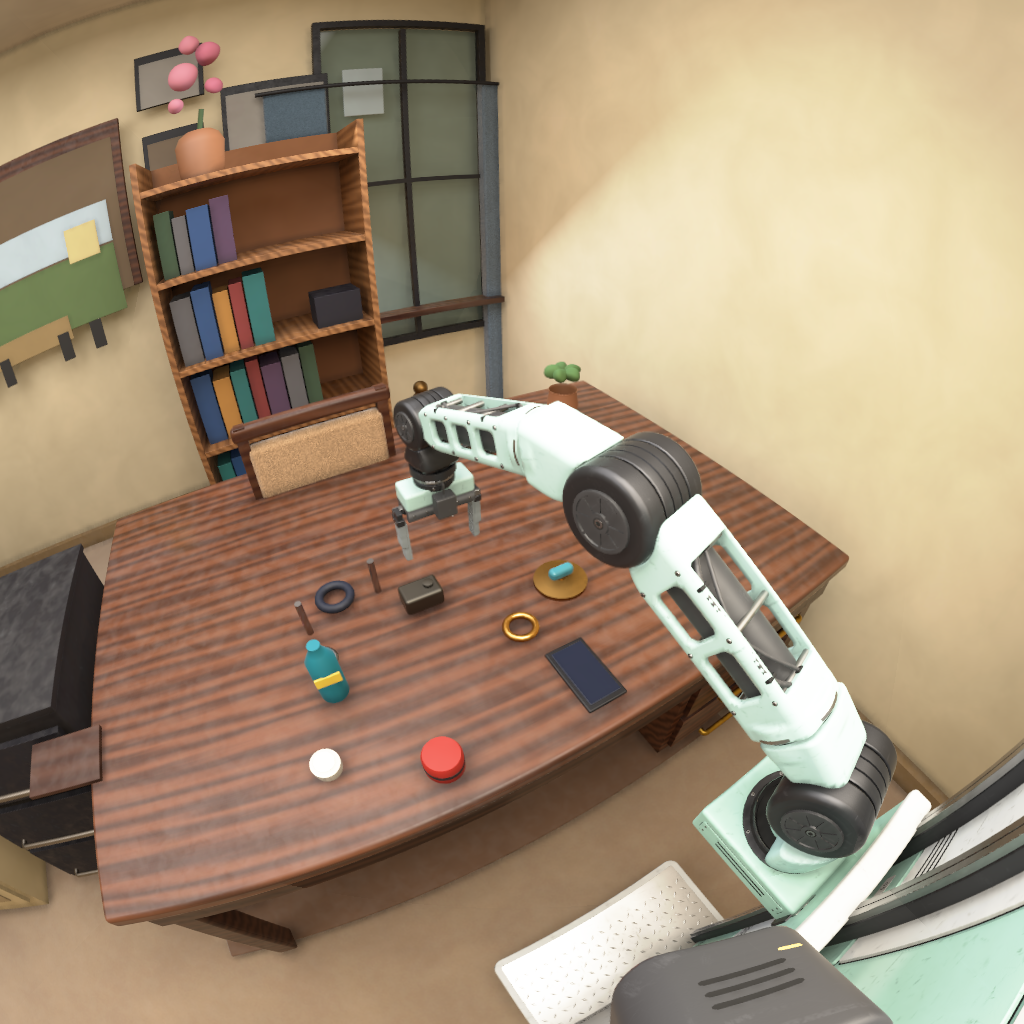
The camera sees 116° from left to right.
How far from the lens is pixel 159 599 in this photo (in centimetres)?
107.7

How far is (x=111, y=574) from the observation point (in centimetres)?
114.0

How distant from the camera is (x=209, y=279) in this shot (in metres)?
2.01

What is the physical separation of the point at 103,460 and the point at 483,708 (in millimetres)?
2805

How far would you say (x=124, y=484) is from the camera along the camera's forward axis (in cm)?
241.8

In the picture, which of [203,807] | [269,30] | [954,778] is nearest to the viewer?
[203,807]

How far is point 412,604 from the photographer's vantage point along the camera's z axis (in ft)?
3.43

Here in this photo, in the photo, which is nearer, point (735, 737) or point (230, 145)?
point (735, 737)

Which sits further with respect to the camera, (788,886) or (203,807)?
(203,807)

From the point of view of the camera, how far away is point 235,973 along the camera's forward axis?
88.1 cm

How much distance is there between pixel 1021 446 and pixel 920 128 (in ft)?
2.82

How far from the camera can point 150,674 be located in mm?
895

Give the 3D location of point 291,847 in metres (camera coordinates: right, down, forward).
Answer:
(-0.363, 0.553, 0.647)

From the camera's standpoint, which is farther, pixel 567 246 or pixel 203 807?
pixel 567 246

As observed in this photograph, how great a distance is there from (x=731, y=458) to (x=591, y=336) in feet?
3.09

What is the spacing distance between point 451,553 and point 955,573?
146.1 cm

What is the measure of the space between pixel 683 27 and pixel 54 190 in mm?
2810

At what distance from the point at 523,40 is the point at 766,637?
289.4 centimetres

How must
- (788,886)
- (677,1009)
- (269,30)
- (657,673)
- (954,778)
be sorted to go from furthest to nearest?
(269,30), (954,778), (657,673), (788,886), (677,1009)

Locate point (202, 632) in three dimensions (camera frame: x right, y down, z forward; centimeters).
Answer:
(-72.4, 28.2, 100.3)

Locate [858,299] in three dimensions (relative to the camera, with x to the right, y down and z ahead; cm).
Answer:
(99.7, -61.2, 112.3)

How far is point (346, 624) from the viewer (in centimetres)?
104.4

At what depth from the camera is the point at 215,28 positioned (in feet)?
4.40
